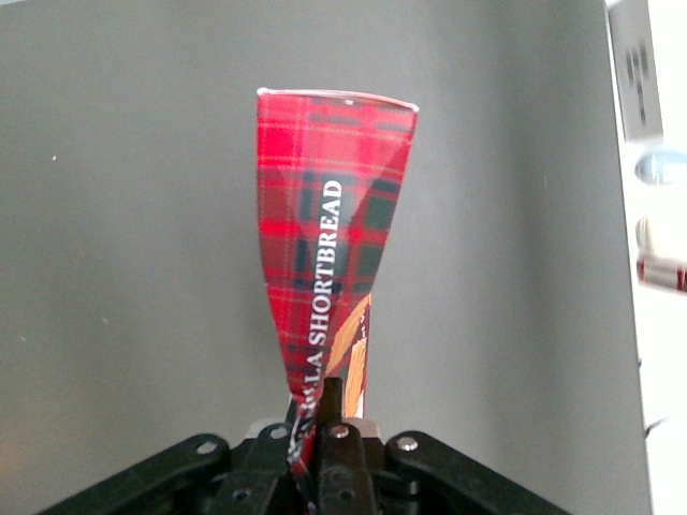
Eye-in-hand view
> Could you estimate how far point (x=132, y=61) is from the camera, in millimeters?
497
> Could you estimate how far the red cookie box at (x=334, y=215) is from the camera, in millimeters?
108
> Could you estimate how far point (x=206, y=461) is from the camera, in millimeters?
102
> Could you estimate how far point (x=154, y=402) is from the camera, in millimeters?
554
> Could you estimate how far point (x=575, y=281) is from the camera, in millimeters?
530
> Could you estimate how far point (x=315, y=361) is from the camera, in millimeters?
115
